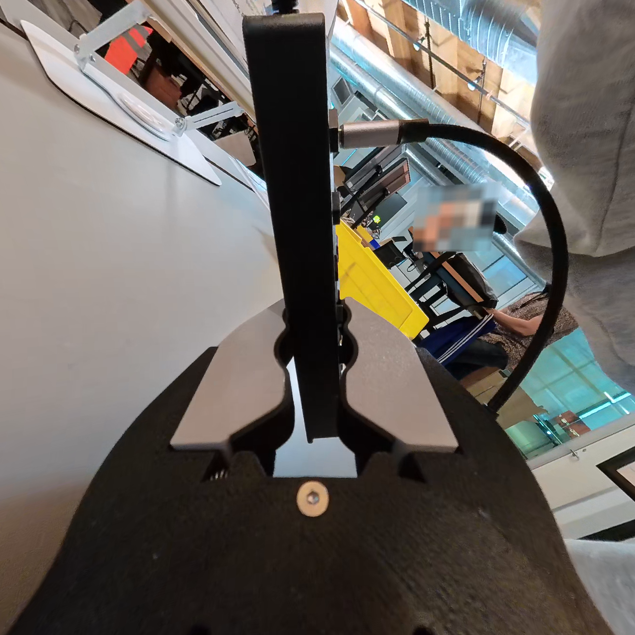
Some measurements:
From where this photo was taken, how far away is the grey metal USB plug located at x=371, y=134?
3.8 inches
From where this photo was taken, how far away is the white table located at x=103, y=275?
6.5 inches
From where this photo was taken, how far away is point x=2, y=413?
3.7 inches
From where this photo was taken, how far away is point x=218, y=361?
3.4 inches
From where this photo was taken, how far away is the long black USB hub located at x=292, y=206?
3.4 inches
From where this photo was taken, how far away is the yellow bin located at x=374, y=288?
18.6 inches
